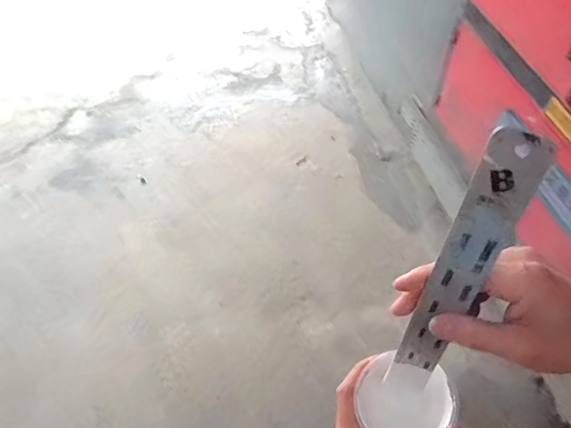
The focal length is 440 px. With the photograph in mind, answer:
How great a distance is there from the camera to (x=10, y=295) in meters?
1.72

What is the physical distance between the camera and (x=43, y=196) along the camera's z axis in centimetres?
196.9

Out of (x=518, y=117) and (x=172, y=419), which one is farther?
(x=172, y=419)

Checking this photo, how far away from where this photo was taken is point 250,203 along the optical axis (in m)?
1.87

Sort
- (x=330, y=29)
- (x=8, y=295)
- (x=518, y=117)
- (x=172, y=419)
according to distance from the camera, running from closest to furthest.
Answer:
1. (x=518, y=117)
2. (x=172, y=419)
3. (x=8, y=295)
4. (x=330, y=29)

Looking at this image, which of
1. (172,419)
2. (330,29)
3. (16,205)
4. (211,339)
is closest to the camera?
(172,419)

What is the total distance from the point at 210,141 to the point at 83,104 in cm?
62.2

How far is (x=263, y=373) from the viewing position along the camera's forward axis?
1.46 meters

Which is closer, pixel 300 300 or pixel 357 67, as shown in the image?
pixel 300 300

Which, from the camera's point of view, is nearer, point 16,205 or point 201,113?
point 16,205

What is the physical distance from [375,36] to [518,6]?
0.97 metres

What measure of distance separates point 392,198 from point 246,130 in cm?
77.0

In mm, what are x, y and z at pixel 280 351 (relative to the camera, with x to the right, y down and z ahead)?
(-12, 477, 1496)

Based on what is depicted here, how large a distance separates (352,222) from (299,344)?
1.881ft

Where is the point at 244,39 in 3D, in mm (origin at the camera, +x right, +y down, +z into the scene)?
(-215, -968, 2529)

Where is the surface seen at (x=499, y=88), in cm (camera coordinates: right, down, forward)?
(63.0, -36.7, 124.1)

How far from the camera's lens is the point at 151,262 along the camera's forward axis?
5.645 feet

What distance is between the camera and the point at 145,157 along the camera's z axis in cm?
204.3

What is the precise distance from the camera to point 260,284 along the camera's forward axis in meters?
1.63

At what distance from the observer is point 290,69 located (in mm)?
2310

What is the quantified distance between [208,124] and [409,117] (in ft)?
3.16

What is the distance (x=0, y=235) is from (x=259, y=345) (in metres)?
1.16

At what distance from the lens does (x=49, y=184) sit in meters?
2.00
